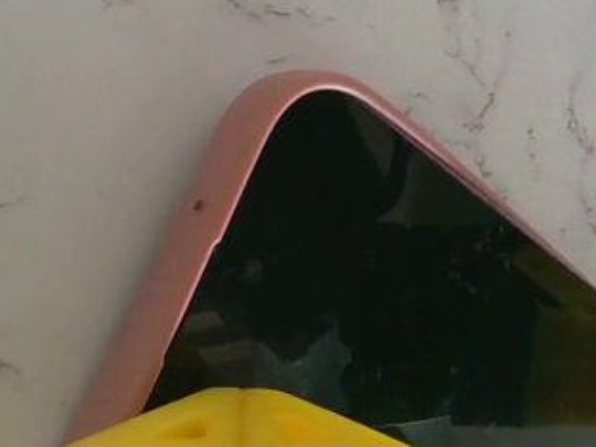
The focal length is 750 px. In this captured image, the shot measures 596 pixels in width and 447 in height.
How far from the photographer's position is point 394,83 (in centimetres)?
13.0

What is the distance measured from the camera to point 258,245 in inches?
3.85

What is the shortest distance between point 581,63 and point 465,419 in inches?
3.45

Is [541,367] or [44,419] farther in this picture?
[541,367]

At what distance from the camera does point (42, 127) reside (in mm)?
88

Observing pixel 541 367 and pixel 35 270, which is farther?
pixel 541 367

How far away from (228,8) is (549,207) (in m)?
0.092

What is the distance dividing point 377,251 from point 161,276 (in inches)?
1.32

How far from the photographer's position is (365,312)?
4.41 inches

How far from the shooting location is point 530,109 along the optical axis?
0.520 feet

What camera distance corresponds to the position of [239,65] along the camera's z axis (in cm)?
10.7

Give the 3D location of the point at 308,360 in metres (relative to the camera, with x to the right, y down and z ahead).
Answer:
(0.001, 0.019, 0.106)

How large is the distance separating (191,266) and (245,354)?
0.014m

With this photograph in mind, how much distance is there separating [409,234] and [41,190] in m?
0.056

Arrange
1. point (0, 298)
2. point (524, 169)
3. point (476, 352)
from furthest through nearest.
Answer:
point (524, 169)
point (476, 352)
point (0, 298)

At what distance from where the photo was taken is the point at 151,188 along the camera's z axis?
98 millimetres

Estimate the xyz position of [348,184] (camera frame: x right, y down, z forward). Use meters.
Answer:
(0.007, -0.006, 0.107)

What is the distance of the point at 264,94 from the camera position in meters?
0.102

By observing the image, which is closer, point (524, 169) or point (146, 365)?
point (146, 365)

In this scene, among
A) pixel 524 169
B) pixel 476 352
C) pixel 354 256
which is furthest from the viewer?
pixel 524 169

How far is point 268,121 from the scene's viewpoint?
0.097m

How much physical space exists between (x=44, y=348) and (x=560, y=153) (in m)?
0.121

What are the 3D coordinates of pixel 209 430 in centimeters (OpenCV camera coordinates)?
(-0.9, 2.2, 7.9)
